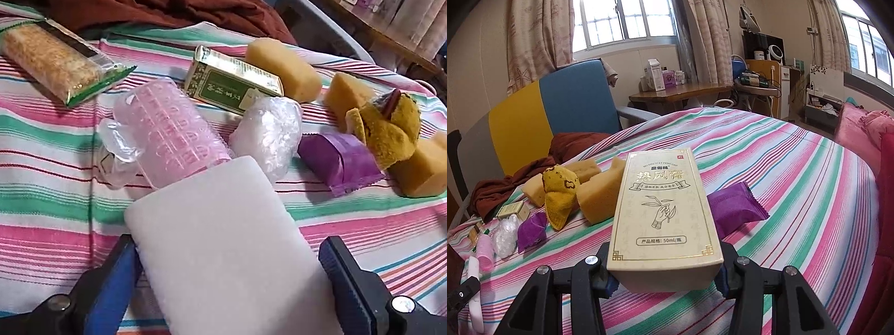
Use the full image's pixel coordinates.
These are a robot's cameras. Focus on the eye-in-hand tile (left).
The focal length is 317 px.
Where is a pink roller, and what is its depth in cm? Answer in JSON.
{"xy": [175, 130], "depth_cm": 15.1}
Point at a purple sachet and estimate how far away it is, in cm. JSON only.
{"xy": [340, 161], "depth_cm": 20.2}
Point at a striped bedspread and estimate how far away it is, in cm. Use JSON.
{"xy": [0, 207], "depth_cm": 10.9}
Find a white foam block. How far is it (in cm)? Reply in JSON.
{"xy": [231, 269], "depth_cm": 10.2}
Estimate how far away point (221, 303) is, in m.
0.096
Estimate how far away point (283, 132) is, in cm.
19.2
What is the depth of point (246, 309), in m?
0.095
